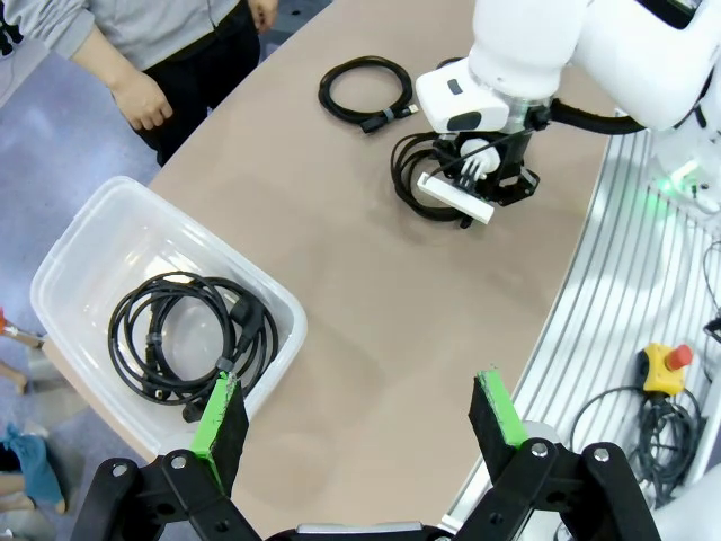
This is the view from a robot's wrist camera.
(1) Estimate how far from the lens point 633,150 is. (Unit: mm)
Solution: roughly 751 mm
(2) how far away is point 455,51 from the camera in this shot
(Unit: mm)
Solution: roughly 649 mm
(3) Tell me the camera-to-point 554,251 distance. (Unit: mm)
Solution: roughly 517 mm
